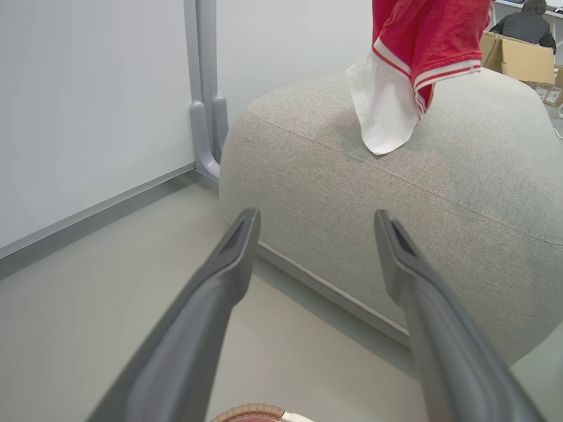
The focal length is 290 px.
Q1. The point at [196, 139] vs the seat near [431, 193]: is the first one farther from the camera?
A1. Yes

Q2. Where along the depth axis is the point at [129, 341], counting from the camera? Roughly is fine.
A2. 0.49 m

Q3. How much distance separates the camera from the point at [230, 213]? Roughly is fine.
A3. 0.53 m

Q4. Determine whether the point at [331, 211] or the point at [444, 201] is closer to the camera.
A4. The point at [444, 201]

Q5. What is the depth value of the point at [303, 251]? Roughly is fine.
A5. 0.46 m

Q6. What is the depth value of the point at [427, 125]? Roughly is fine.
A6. 0.40 m

